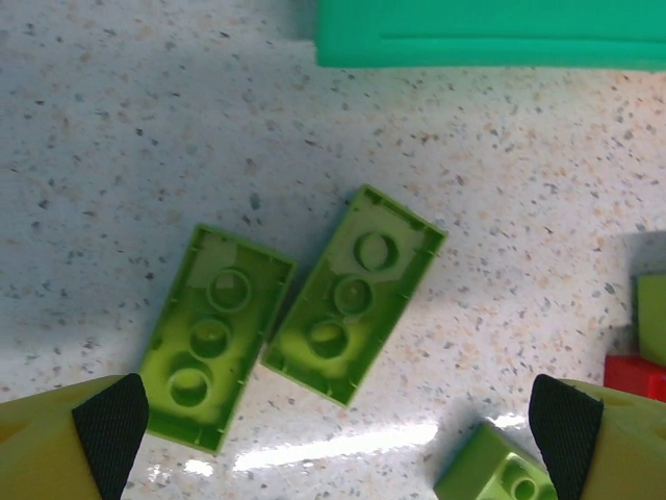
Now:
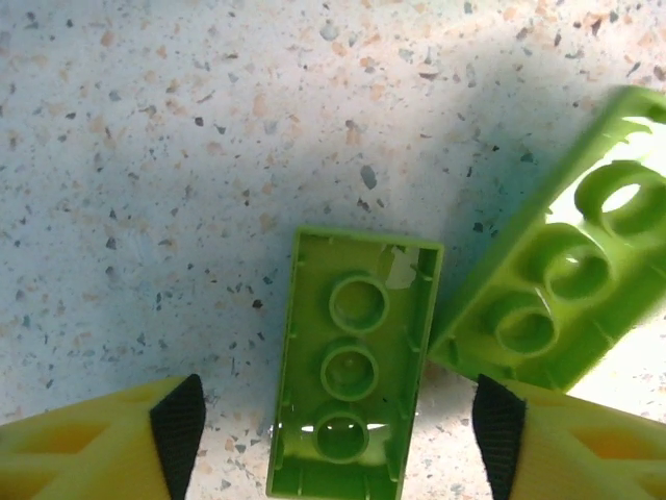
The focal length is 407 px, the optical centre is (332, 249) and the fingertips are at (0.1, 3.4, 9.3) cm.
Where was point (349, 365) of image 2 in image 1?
[210, 334]
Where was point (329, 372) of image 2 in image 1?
[194, 336]
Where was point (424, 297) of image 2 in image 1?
[275, 296]
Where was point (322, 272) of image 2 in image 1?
[207, 260]
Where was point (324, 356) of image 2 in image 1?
[192, 322]
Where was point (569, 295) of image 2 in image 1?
[354, 311]
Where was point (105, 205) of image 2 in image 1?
[47, 174]
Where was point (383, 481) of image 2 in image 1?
[212, 431]
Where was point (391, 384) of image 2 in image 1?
[238, 357]
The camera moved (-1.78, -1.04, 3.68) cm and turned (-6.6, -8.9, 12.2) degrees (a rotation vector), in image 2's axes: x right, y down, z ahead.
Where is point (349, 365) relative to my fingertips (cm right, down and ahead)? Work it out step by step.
Same point in image 1: (210, 334)
Lens distortion: small
With the camera's turn undone = (210, 334) rotated by (6.6, 8.9, -12.2) degrees = (292, 300)
Disparity in y = 300 − 365 = -65 px
Pixels from centre = 300 − 249 = 51 px
Depth = (focal length × move down − pixels from centre × move ahead) / disparity = (407 × (-1.04) − 51 × 3.68) / (-65) = (-423.28 − 187.68) / (-65) = -610.96 / (-65) = 9.4 cm
Right of the camera = (x − centre x) × depth / focal length = (349 − 332) × 9.4 / 407 = 0.4 cm
Down from the camera = (y − centre y) × depth / focal length = (365 − 249) × 9.4 / 407 = 2.7 cm
Offset = (right, down, depth) − fingertips = (0.4, 2.7, 9.4) − (0.1, 3.4, 9.3) = (0.3, -0.7, 0.1) cm
Is that point where the fingertips would close? yes
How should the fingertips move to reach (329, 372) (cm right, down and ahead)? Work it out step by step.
Same point in image 1: (194, 336)
Lens distortion: small
With the camera's turn undone = (194, 336) rotated by (6.6, 8.9, -12.2) degrees = (278, 305)
Disparity in y = 305 − 372 = -67 px
Pixels from centre = 305 − 249 = 56 px
Depth = (focal length × move down − pixels from centre × move ahead) / disparity = (407 × (-1.04) − 56 × 3.68) / (-67) = (-423.28 − 206.08) / (-67) = -629.36 / (-67) = 9.4 cm
Right of the camera = (x − centre x) × depth / focal length = (329 − 332) × 9.4 / 407 = -0.1 cm
Down from the camera = (y − centre y) × depth / focal length = (372 − 249) × 9.4 / 407 = 2.8 cm
Offset = (right, down, depth) − fingertips = (-0.1, 2.8, 9.4) − (0.1, 3.4, 9.3) = (-0.2, -0.6, 0.1) cm
Is that point where the fingertips would close? yes
